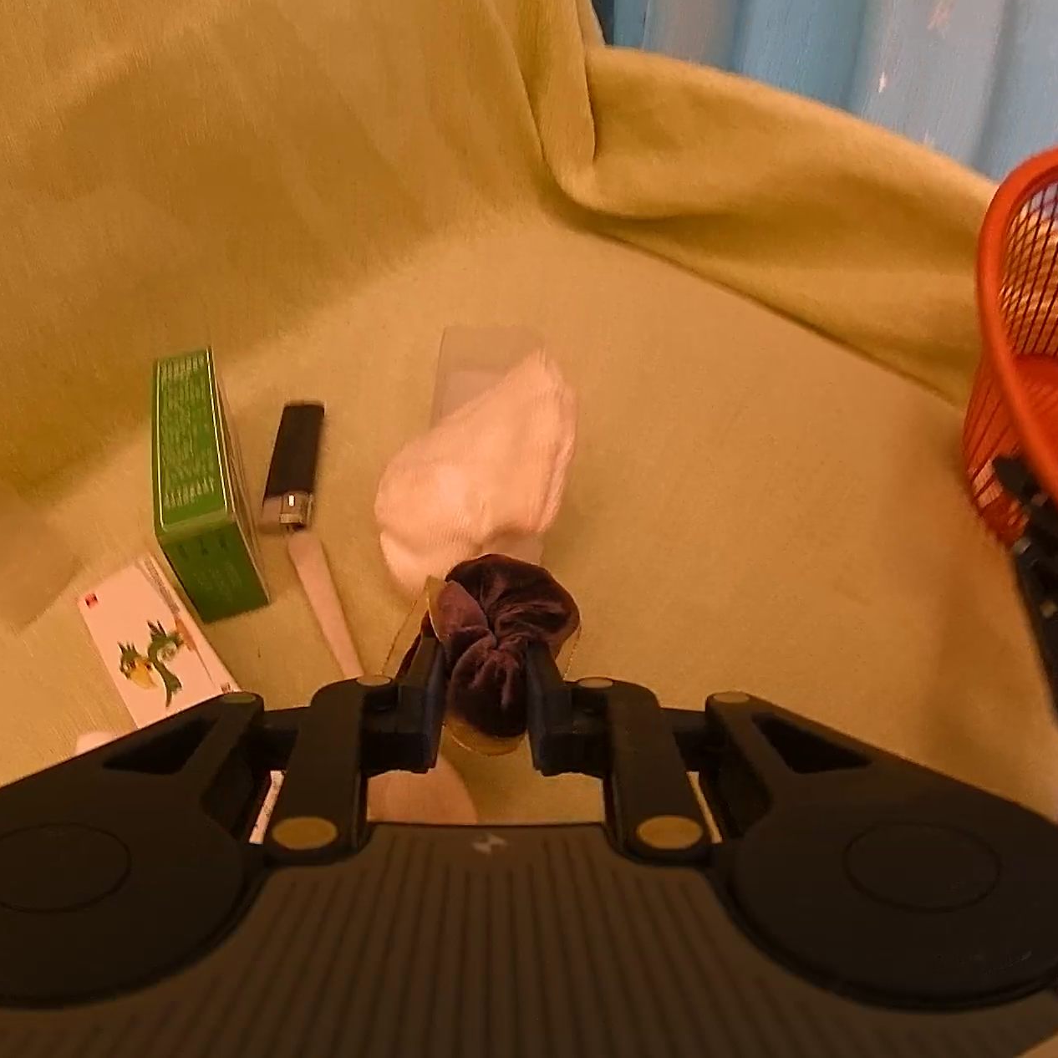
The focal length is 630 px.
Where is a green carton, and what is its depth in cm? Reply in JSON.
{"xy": [200, 482], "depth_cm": 21.1}
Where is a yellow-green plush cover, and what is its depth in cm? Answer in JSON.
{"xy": [714, 516], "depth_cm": 28.8}
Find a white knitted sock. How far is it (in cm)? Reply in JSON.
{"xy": [480, 482], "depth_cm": 21.8}
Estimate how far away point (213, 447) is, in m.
0.22
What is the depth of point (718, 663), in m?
0.24
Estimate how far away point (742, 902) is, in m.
0.05
